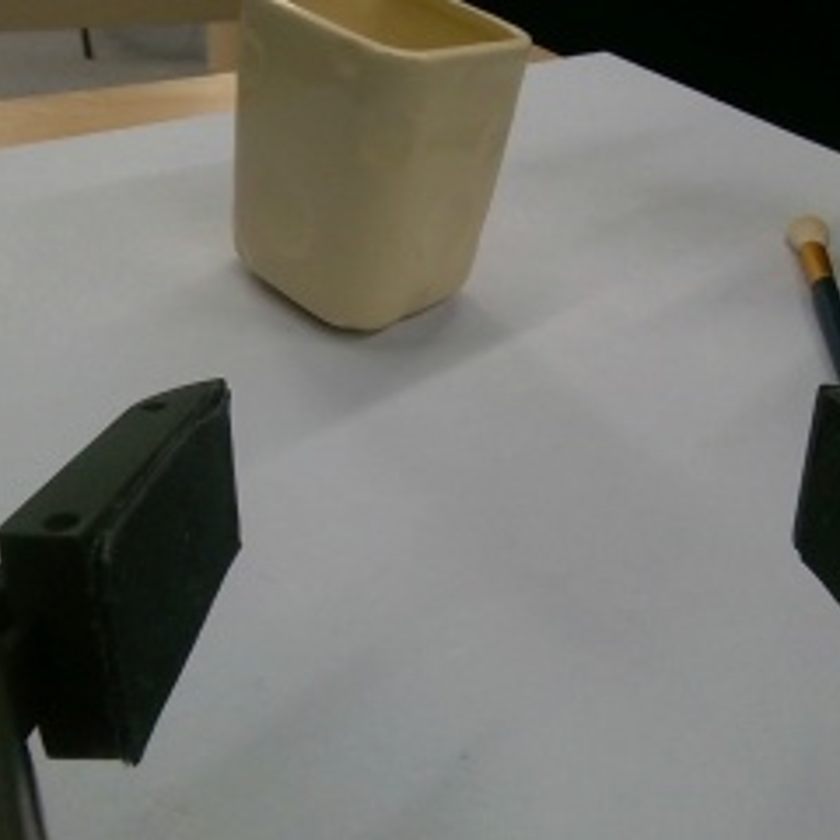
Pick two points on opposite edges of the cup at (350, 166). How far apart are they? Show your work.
True span ≈ 9.9 cm
Opposite edges: (236, 166), (498, 166)
Span in pixels = 498 - 236 = 262 px
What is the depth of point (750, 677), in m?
0.221
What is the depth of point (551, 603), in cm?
22.7
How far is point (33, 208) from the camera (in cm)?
33.1
